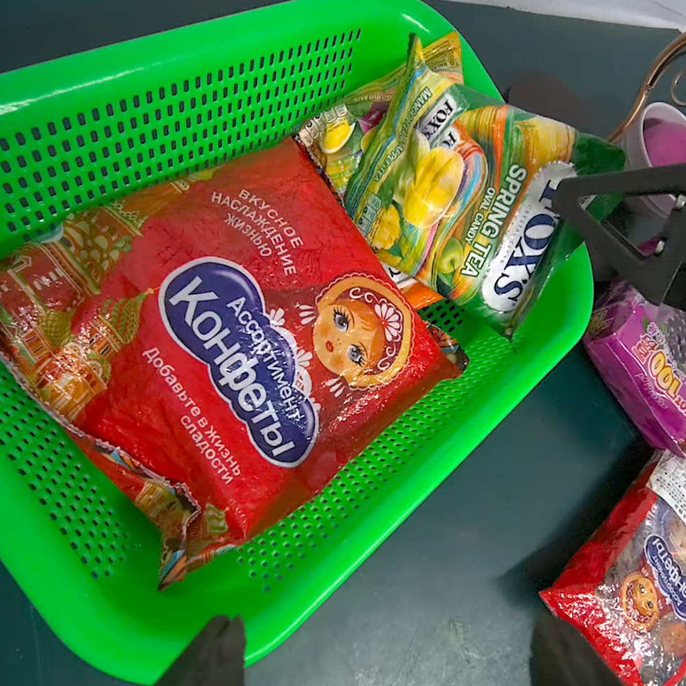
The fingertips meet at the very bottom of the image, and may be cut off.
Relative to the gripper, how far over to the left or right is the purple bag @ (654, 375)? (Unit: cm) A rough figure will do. right by 23 cm
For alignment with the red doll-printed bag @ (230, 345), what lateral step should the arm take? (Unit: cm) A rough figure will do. left by 9 cm
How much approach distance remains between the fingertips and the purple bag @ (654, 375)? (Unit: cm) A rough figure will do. 31 cm
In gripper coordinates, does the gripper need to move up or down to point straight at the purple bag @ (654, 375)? down
